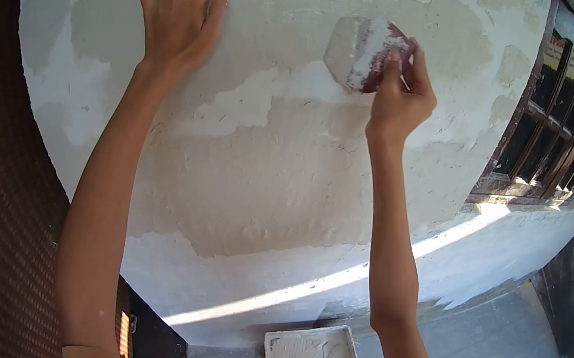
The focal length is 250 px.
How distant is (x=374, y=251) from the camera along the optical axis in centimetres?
29.8

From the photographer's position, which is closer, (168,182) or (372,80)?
(372,80)

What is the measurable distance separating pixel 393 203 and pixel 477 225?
51.5cm

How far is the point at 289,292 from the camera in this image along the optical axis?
0.705 metres

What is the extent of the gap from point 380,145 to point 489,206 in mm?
554

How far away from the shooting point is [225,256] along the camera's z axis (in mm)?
551

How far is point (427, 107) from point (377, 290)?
0.239m

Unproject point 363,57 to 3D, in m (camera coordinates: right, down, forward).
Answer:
(0.090, -0.151, 0.267)

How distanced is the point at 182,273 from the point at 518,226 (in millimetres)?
1152

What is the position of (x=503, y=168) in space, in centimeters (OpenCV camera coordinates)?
(58.5, -4.0, 48.4)

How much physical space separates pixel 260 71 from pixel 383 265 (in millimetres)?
287

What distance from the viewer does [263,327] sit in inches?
37.93

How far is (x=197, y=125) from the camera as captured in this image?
1.090ft

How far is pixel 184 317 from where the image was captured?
2.767 feet

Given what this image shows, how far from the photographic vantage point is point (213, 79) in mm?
292

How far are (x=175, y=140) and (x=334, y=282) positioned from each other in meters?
0.584

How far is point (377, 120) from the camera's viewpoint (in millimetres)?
254

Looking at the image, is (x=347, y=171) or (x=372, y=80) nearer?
(x=372, y=80)

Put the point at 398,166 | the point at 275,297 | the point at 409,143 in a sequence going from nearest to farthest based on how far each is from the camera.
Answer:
the point at 398,166 < the point at 409,143 < the point at 275,297

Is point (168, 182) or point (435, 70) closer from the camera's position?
point (435, 70)

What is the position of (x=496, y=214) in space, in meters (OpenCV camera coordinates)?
(0.615, 0.096, 0.534)

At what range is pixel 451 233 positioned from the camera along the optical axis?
55.8cm

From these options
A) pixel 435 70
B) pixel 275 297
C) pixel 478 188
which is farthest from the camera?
pixel 275 297
